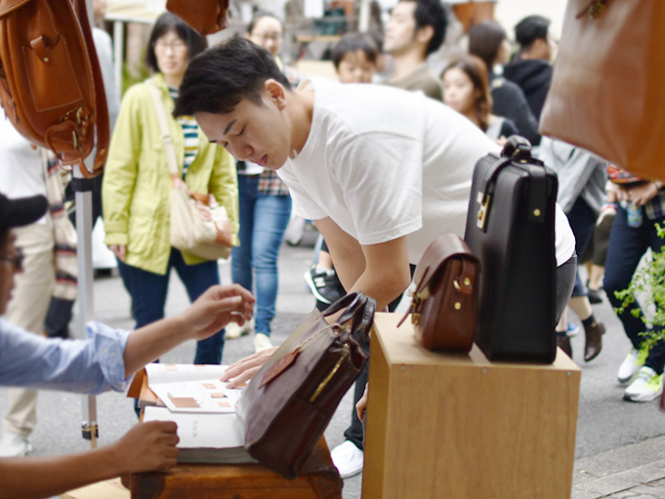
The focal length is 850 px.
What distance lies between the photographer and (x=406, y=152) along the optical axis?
81.8 inches

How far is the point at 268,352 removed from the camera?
214cm

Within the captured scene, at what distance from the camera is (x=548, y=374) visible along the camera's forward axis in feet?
5.48

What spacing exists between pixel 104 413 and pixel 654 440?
2.53 metres

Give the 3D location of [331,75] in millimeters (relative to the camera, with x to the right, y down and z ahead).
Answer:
(-11, -2019, 9891)

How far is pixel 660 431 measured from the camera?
158 inches

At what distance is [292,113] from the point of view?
216 cm

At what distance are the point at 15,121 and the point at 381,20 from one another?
30.9ft

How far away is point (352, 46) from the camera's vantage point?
6064 mm

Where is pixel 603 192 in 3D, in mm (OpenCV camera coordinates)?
(1482, -310, 4680)

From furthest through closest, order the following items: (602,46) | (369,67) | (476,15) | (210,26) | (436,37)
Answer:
1. (476,15)
2. (369,67)
3. (436,37)
4. (210,26)
5. (602,46)

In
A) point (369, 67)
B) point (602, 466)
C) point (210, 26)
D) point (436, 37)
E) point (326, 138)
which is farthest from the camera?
point (369, 67)

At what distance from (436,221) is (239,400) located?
0.74 meters

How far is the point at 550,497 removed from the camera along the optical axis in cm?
172

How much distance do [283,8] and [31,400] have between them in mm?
8969

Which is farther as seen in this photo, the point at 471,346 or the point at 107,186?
the point at 107,186

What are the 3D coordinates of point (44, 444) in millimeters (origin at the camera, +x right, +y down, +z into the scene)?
(-1238, 839, 3658)

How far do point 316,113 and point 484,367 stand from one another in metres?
0.81

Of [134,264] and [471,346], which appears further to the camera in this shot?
[134,264]

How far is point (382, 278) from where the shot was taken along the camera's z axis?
81.9 inches

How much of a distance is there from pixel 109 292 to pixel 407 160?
4.80 m

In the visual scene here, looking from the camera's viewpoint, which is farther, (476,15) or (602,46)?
(476,15)

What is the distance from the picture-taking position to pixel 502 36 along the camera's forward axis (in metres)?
6.06
